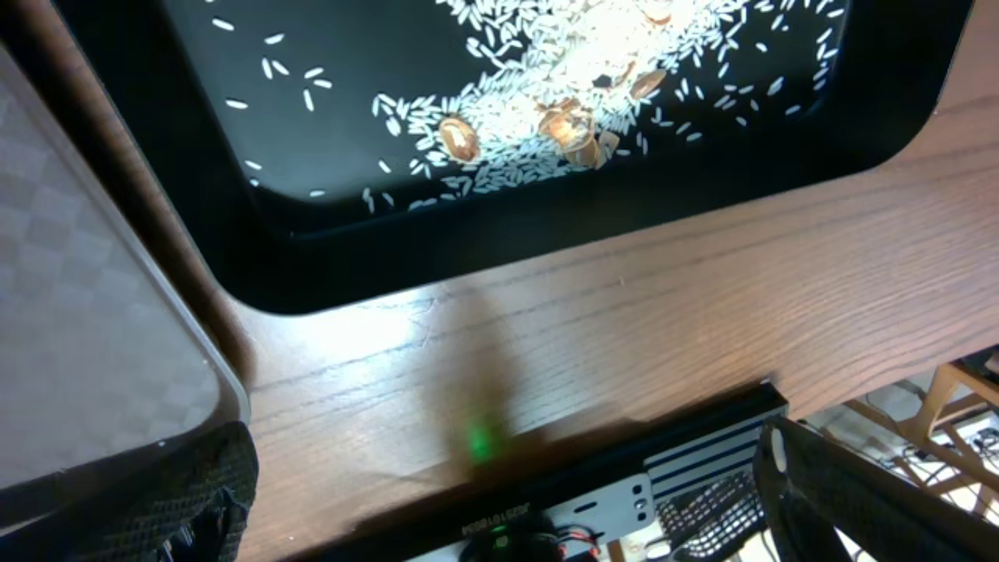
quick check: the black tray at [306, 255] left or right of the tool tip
Left.
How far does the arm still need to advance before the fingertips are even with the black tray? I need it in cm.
11.5 cm.
